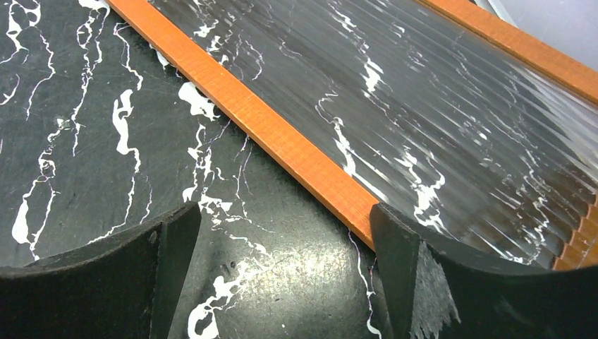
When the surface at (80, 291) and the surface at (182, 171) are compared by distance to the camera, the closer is the surface at (80, 291).
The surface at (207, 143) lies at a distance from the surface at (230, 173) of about 2.7 centimeters.
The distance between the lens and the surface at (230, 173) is 19.2 centimeters.
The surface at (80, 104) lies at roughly 21.3 centimeters from the camera.
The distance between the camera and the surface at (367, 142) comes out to 19.9 centimeters.
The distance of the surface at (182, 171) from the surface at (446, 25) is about 22.6 centimeters.
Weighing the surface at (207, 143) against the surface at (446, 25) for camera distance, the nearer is the surface at (207, 143).
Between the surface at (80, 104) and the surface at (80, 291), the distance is 19.5 centimeters.
